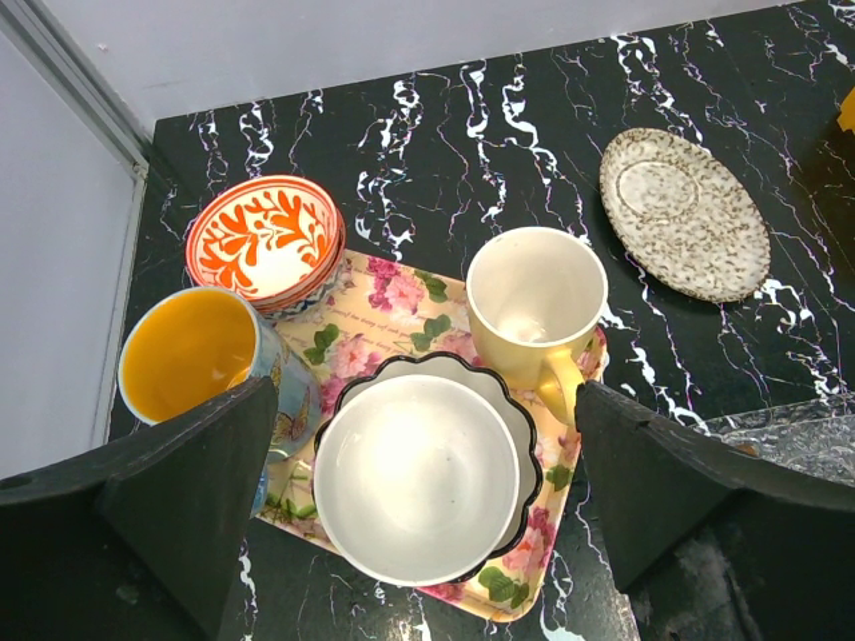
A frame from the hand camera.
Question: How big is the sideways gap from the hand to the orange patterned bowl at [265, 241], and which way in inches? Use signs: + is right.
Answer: -5.3

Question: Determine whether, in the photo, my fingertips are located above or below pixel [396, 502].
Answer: Above

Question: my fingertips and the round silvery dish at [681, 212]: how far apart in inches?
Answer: 14.4

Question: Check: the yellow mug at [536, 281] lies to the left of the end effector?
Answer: No

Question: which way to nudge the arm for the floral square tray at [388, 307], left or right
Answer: left

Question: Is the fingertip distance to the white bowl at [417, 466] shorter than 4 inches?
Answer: No

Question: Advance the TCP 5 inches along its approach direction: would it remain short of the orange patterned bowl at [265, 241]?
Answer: Yes

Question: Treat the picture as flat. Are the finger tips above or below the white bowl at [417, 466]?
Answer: Above

